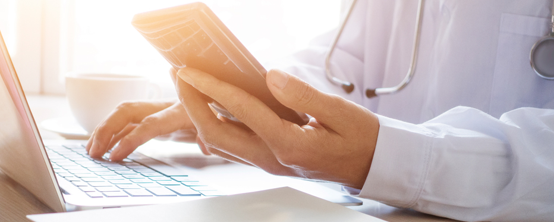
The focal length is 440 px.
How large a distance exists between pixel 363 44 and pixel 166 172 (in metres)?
0.69

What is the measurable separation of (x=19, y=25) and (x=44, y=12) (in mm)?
80

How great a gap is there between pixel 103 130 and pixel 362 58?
66 cm

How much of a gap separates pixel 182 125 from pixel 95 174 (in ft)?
0.75

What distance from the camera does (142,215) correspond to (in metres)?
0.32

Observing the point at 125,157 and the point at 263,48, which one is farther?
the point at 263,48

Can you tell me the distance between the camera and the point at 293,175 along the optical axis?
0.49 m

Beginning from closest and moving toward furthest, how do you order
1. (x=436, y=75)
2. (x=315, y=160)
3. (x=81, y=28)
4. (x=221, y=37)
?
(x=221, y=37) → (x=315, y=160) → (x=436, y=75) → (x=81, y=28)

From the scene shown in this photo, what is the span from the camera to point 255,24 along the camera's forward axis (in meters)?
1.57

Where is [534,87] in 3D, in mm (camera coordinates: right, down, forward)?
(410, -38, 701)

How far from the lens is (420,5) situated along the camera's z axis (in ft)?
2.86

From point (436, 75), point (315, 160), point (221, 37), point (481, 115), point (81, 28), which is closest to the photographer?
point (221, 37)

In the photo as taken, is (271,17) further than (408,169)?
Yes

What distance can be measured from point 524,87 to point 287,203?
531 mm

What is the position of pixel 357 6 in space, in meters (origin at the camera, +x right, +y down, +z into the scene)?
(0.20, -0.25, 1.08)

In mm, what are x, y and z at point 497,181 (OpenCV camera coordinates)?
(237, 76, 474)

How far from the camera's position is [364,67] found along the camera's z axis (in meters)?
1.03

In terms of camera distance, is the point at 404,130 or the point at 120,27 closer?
the point at 404,130

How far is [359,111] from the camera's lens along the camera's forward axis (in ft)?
1.43

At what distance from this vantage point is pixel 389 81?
3.28ft

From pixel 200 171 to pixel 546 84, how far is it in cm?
55

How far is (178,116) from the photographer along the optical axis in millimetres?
684

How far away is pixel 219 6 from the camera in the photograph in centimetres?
152
